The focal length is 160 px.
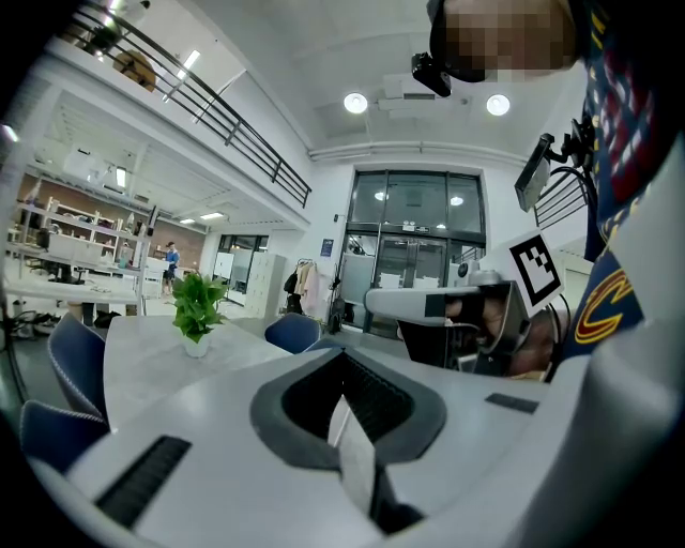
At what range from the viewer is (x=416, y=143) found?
10.428ft

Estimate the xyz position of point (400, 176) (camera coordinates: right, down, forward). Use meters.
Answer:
(1.641, -2.678, 4.055)

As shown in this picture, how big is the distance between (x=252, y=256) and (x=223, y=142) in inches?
147.51

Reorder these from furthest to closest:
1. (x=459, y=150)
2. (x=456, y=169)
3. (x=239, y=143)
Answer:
(x=456, y=169) > (x=459, y=150) > (x=239, y=143)

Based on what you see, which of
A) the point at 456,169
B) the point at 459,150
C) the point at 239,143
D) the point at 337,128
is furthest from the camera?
the point at 337,128

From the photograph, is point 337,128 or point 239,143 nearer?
point 239,143

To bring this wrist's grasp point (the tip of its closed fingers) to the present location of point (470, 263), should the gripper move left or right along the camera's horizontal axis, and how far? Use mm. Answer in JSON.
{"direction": "right", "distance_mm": 139}

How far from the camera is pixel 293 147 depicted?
3.61 m

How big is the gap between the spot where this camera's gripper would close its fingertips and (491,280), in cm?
12.9

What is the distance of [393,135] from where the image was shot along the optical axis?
3540 millimetres

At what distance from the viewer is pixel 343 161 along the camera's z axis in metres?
4.35

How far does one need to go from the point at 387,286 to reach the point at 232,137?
442.8 cm

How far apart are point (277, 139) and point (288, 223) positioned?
6.880ft

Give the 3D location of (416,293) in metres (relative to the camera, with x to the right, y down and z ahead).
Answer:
(0.064, 0.020, 0.132)

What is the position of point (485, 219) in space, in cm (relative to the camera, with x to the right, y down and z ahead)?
(344.1, -122.2, 306.3)

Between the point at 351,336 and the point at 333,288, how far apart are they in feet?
3.71

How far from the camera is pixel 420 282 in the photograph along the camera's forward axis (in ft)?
11.52

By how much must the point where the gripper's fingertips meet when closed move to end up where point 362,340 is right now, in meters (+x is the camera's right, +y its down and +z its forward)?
(0.396, 1.414, 3.075)

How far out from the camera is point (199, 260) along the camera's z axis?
5263mm

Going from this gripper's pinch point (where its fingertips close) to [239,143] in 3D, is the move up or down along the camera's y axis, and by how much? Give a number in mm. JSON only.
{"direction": "up", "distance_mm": 2404}

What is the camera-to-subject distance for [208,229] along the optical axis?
17.408 feet

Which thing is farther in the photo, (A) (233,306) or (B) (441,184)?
(A) (233,306)

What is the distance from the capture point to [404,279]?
143.48 inches

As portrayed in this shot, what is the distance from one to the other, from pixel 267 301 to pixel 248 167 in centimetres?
305.6

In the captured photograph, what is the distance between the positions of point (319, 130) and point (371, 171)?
2.09 meters

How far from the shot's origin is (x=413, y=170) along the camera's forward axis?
3.89 metres
